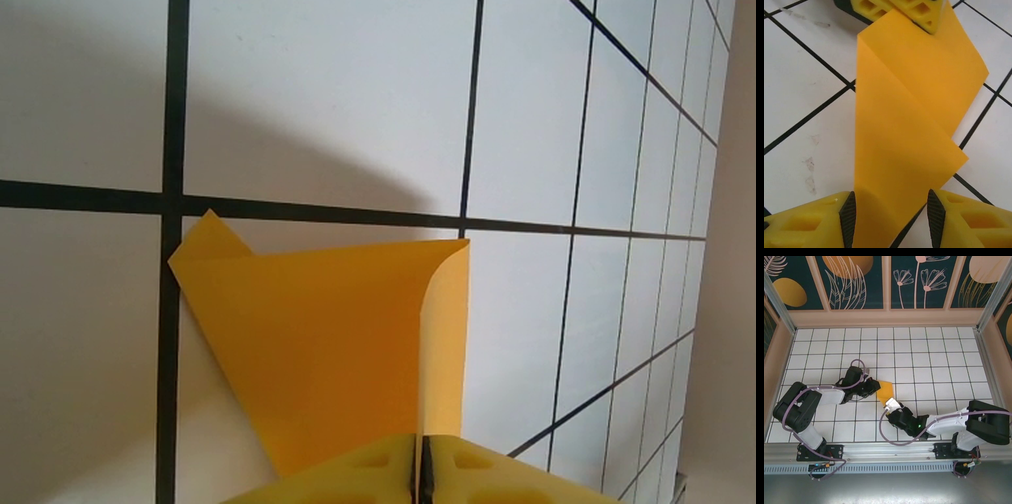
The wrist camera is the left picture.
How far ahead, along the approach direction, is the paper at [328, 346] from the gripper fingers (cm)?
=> 1.7 centimeters
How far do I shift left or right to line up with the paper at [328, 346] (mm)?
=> 19 millimeters left
